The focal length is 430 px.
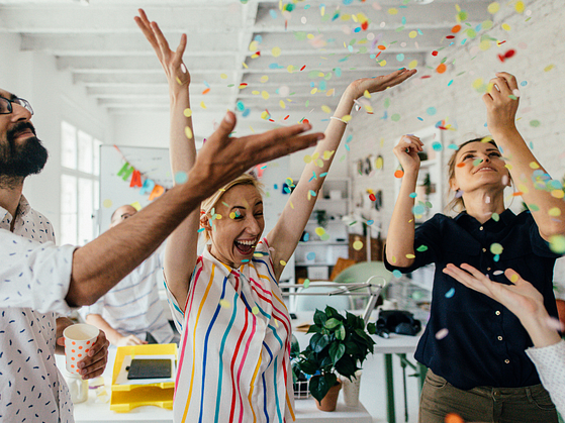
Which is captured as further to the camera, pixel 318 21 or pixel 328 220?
pixel 328 220

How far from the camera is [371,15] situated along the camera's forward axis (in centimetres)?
366

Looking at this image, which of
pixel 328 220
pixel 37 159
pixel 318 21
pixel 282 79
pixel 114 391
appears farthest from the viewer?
pixel 328 220

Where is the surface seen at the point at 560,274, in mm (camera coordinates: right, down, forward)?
(2031, 458, 3164)

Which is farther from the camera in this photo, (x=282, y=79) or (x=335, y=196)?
(x=335, y=196)

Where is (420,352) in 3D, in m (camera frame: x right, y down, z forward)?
(0.48, 0.49, 1.49)

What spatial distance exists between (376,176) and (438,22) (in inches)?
127

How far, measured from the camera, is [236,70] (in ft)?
17.1

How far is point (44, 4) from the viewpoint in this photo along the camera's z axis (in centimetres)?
372

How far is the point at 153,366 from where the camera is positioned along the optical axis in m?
1.83

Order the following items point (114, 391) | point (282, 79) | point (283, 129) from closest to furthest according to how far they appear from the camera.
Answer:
point (283, 129) < point (114, 391) < point (282, 79)

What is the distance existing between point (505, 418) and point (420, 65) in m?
4.62

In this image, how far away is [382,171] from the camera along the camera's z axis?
6434mm

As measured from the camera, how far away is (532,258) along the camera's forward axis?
1.38 m

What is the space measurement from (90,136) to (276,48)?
6363 millimetres

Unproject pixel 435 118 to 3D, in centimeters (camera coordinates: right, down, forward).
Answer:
(177, -108, 501)

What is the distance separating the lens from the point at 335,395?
5.84 ft

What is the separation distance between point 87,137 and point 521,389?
703 cm

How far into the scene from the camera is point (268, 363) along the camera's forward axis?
1091 millimetres

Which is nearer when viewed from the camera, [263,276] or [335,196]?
[263,276]

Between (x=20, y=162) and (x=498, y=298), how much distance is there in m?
1.20

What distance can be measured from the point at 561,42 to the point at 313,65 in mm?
2487

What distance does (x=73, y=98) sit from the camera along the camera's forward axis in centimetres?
580
